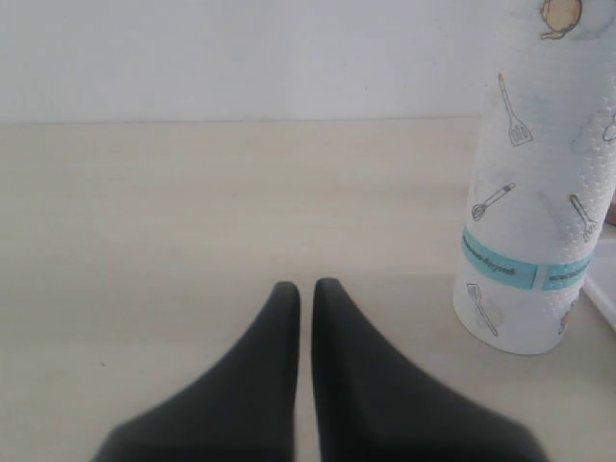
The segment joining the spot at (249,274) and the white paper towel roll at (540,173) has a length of 24.4 centimeters.
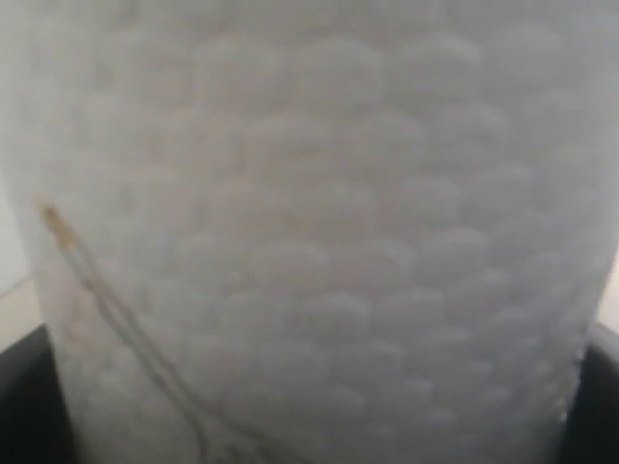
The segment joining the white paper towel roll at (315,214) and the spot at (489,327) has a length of 2.4 centimeters.
